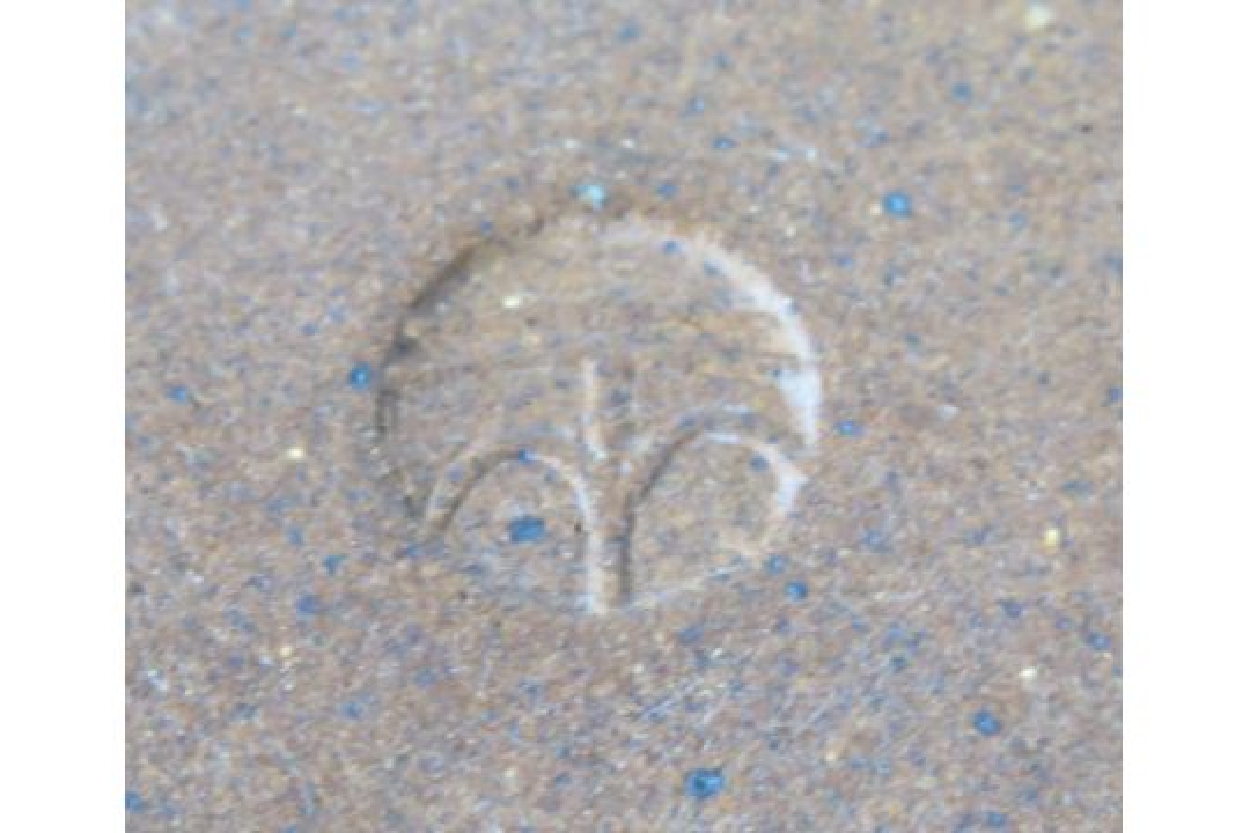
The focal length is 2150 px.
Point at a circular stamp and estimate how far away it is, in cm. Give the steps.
Position in the image: (600, 410)
Endpoints: (378, 424), (818, 401)
Size in pixels = sqrt((818 - 378)^2 + (424 - 401)^2) = 441 px
Real size: about 1.2 cm
Depth = focal length * real size / size in pixels = 2150 * 1.2 / 441 = 5.9 cm
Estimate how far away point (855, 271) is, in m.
0.059
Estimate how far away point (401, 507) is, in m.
0.059
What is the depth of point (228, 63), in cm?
6.0
